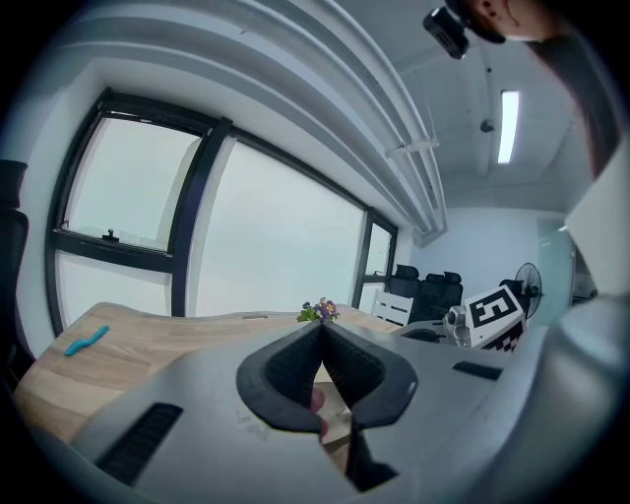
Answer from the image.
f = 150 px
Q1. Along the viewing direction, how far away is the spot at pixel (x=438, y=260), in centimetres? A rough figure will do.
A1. The spot at pixel (x=438, y=260) sits about 249 centimetres away.

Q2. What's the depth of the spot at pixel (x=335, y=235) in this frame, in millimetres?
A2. Somewhere near 1477 millimetres.

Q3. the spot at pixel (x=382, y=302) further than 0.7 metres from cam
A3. yes

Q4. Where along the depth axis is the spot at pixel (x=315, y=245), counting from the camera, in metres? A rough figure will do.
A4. That's 1.32 metres.

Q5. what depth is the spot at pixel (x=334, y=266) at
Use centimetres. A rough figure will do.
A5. Estimated at 150 centimetres.

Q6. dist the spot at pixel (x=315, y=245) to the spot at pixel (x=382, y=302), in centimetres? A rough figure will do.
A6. Approximately 83 centimetres.

